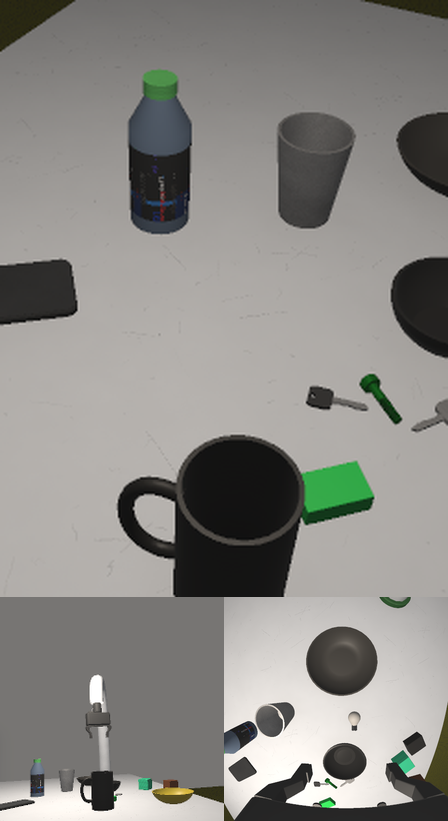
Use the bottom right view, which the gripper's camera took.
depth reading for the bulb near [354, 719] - 32.1 cm.
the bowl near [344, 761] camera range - 37.3 cm.
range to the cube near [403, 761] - 32.2 cm.
